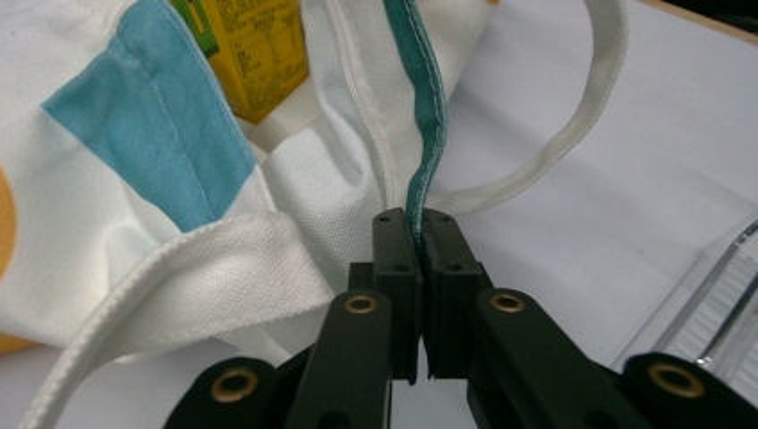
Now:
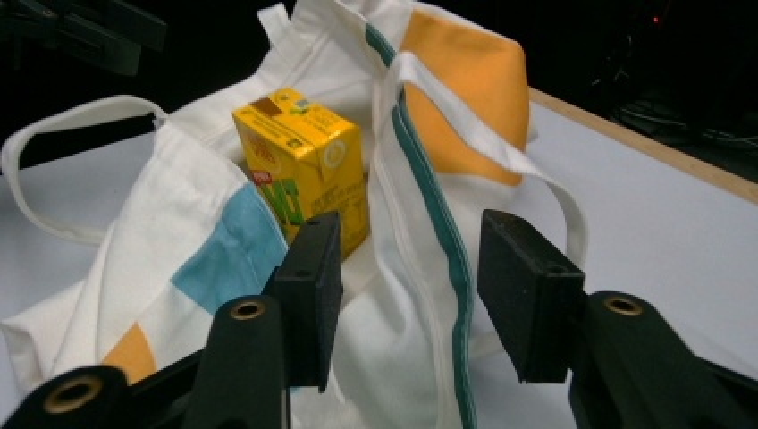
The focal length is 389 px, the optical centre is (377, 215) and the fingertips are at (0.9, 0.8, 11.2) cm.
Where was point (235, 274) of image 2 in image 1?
[135, 106]
